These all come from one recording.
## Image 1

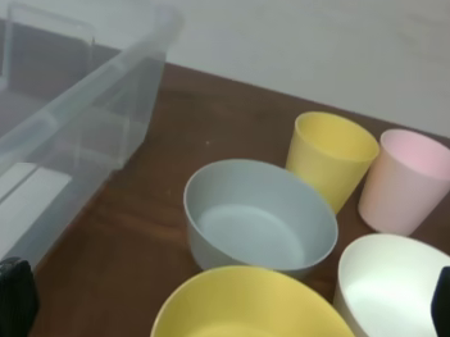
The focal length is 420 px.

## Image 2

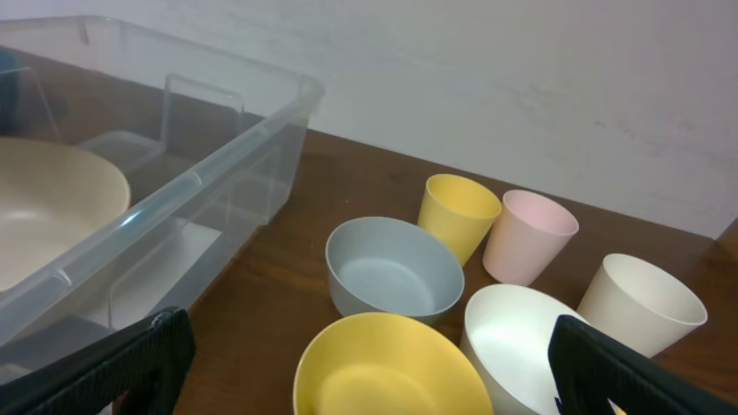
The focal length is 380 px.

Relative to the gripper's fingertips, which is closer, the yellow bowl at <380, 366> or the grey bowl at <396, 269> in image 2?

the yellow bowl

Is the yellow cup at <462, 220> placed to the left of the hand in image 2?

no

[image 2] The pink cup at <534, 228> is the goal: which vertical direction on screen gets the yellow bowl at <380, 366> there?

up

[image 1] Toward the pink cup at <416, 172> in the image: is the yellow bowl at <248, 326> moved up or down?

up

